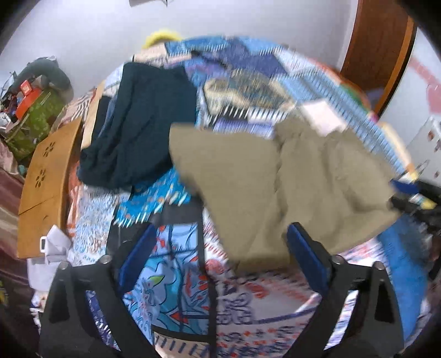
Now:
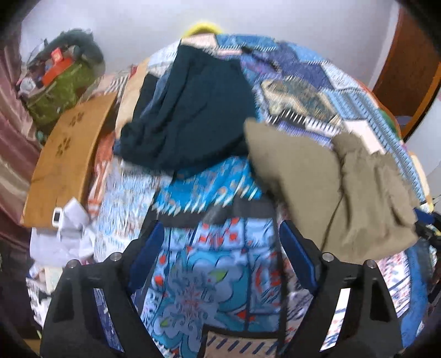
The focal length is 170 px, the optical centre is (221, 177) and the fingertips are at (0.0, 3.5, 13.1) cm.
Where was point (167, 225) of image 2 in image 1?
[126, 237]
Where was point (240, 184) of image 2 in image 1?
[169, 192]
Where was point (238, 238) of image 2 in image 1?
[166, 243]
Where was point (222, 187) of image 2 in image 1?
[160, 196]
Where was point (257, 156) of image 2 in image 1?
[176, 161]
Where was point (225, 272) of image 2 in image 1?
[162, 277]
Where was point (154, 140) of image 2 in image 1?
[106, 162]
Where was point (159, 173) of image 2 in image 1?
[117, 191]
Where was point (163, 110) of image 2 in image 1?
[112, 132]
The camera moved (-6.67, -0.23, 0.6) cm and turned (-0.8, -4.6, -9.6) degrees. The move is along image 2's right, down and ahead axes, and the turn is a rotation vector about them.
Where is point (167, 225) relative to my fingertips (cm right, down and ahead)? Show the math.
In image 1: (126, 237)
Lens distortion: too large to triangulate
Depth by eye ≈ 23.3 cm
Right of the camera ≈ -7.9 cm
Down from the camera ≈ 7.0 cm
From the fingertips = (right, down, depth) - fingertips = (-7.9, 7.0, 23.3) - (0.0, 3.5, 13.1) = (-7.9, 3.5, 10.2) cm
If I closed now, would that point be between the fingertips? no
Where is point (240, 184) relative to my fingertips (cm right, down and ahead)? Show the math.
In image 1: (169, 192)
Lens distortion: small
Corrected for the turn = (169, 192) rotated by (0.8, 4.6, 9.6) degrees = (182, 182)
Shift in x = 182 - 240 = -58 px
Pixels from centre = 182 - 221 = -39 px
Depth = (focal length · move right - pixels from centre · move ahead) / shift = (170 · (-6.67) - (-39) · 0.6) / (-58) = (-1133.9 - (-23.4)) / (-58) = -1110.5 / (-58) = 19.1 cm
Right of the camera = (x - centre x) · depth / focal length = (240 - 221) · 19.1 / 170 = 2.1 cm
Down from the camera = (y - centre y) · depth / focal length = (184 - 177) · 19.1 / 170 = 0.8 cm
From the fingertips = (right, down, depth) - fingertips = (2.1, 0.8, 19.1) - (0.0, 3.5, 13.1) = (2.1, -2.7, 6.0) cm
If I closed now, would that point be between the fingertips? no
